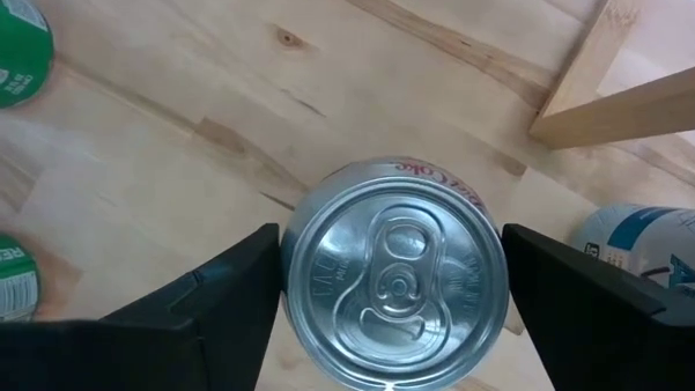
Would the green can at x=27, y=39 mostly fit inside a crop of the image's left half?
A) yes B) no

A) yes

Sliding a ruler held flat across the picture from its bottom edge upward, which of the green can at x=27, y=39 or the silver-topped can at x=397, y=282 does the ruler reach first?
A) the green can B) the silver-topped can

B) the silver-topped can

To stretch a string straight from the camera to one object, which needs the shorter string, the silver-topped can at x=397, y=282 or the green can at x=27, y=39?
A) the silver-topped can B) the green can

A) the silver-topped can

